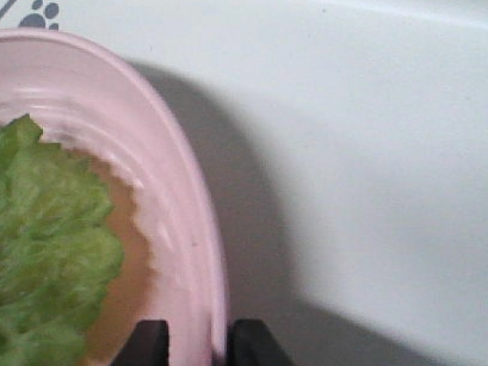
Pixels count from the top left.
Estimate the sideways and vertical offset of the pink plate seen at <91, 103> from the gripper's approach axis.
left by 3.4 centimeters, up by 3.8 centimeters
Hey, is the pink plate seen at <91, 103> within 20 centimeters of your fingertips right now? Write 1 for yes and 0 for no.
1
